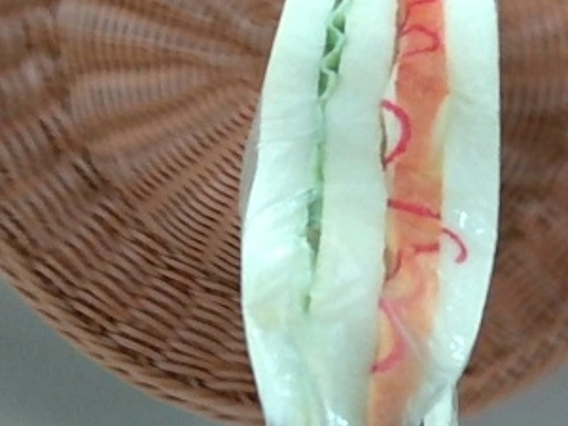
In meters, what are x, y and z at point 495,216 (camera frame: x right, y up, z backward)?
(0.041, -0.001, -0.140)

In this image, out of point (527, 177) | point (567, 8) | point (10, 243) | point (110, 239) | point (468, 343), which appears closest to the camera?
point (468, 343)

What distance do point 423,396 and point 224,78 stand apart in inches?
8.10

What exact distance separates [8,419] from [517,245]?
0.966 ft

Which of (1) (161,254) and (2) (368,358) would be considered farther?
(1) (161,254)

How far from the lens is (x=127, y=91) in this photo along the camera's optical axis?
32.5 centimetres

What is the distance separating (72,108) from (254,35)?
90 mm

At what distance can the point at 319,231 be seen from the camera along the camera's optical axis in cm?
14.4

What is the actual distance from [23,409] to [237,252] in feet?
0.560

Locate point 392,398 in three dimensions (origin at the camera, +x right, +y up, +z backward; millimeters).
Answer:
(19, -33, -131)

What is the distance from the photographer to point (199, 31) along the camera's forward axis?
0.306 metres

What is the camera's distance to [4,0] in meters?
0.307

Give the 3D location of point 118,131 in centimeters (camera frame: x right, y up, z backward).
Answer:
(-7.0, 3.6, -33.2)

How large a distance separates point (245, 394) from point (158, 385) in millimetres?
36

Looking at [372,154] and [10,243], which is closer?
[372,154]

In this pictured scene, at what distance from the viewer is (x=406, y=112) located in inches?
5.99

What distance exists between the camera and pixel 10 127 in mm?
323

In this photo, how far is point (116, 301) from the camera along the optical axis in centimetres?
33.2

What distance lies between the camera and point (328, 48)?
6.45 inches

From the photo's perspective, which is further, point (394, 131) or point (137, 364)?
point (137, 364)

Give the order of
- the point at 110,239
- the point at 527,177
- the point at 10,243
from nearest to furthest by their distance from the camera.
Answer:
the point at 527,177 < the point at 10,243 < the point at 110,239

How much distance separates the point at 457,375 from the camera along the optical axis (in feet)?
0.432

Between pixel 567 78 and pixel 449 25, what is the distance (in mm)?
128
